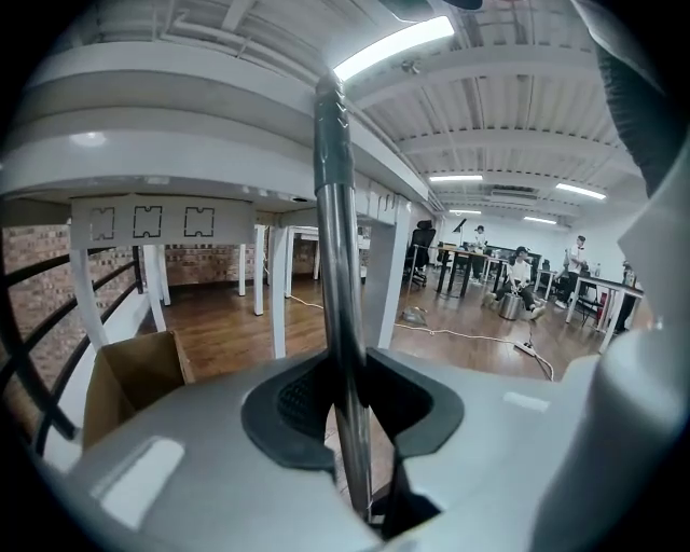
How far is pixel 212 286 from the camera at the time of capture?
4.942ft

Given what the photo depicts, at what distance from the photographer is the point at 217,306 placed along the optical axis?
1202mm

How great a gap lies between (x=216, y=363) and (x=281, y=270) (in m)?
0.612

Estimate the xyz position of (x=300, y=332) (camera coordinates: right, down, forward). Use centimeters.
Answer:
(-31.3, 39.8, 106.7)

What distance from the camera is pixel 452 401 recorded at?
45mm

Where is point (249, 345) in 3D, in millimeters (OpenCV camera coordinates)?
(-572, 422, 847)

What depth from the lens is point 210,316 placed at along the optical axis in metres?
1.041

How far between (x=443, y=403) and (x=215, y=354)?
1070mm

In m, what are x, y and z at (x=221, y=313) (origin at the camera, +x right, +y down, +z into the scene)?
(-1.006, 0.311, 1.121)

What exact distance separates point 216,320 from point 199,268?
29.92 inches

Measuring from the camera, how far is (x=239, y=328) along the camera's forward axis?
0.989m

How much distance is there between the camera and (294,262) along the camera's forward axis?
7.118ft

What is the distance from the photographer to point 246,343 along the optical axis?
2.816ft

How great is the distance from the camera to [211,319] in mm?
1010

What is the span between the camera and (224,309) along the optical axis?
3.876ft
